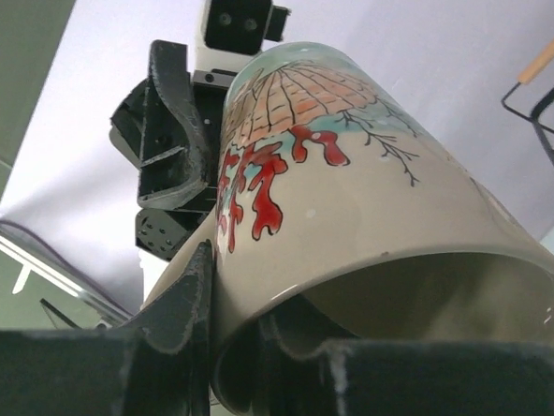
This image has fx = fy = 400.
How much further from the lens than the point at (416, 379) is the point at (191, 115)?
A) 16.6 centimetres
B) 8.1 centimetres
C) 33.9 centimetres
D) 4.0 centimetres
A
From the camera's point of view, which is nearer: the point at (114, 301) or the point at (222, 59)?
A) the point at (114, 301)
B) the point at (222, 59)
B
What is the distance between the point at (191, 115) and the point at (246, 219), measured point to point?
A) 3.7 centimetres
B) 6.4 centimetres
C) 11.3 centimetres
C
How much depth separates the point at (488, 222) from the point at (135, 178)?
A) 162.8 centimetres
B) 108.5 centimetres
C) 72.3 centimetres
C
Please report the distance between the lens and the point at (246, 219).
A) 5.6 centimetres
B) 10.3 centimetres
B
How far would I have to move to get from the point at (488, 222) to the point at (114, 301) in a straight line?
A) 144.8 centimetres
B) 94.4 centimetres
C) 61.5 centimetres
D) 222.2 centimetres
B
